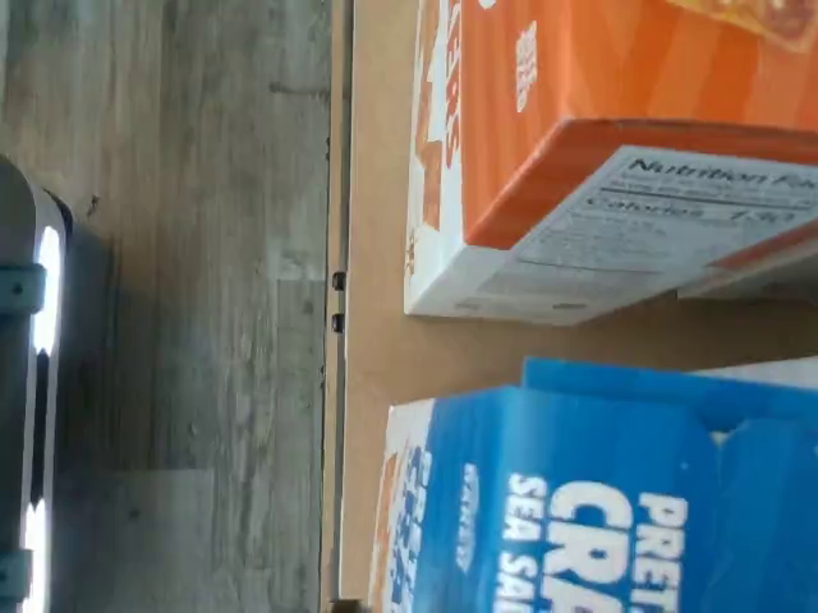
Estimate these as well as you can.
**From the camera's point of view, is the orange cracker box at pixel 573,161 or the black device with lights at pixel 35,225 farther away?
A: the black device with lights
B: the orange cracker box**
A

